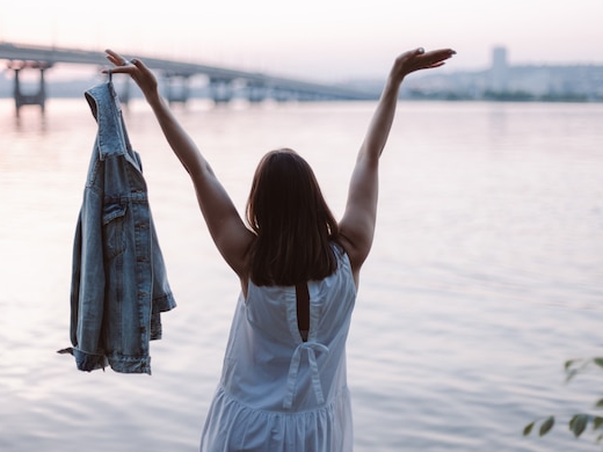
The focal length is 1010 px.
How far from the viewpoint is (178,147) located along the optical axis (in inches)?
114

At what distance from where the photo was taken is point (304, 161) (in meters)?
2.69

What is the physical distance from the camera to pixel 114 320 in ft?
10.4

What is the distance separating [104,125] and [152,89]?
22 centimetres

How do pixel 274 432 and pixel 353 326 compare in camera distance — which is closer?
pixel 274 432

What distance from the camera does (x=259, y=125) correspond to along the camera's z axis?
58863mm

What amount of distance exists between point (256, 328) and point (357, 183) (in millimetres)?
526

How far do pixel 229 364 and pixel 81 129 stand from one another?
163 feet

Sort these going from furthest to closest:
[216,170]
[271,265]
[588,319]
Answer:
[216,170] → [588,319] → [271,265]

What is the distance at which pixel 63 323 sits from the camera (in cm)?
853

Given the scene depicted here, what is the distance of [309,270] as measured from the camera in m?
2.72

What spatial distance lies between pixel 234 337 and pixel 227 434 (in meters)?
0.27

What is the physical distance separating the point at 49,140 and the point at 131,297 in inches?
1464

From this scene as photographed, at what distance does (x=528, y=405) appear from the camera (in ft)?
21.3

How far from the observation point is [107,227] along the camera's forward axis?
10.3 feet

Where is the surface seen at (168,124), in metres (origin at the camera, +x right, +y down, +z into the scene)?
(-0.39, -0.30, 2.95)

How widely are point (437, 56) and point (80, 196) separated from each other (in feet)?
54.3

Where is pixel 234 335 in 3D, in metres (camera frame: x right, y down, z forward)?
(-0.19, 0.31, 2.88)

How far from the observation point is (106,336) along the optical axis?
3.22m

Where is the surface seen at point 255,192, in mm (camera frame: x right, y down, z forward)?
(-125, -90, 2765)

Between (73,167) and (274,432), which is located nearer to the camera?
(274,432)

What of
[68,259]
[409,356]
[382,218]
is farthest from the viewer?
[382,218]

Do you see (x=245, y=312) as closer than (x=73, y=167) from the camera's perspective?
Yes
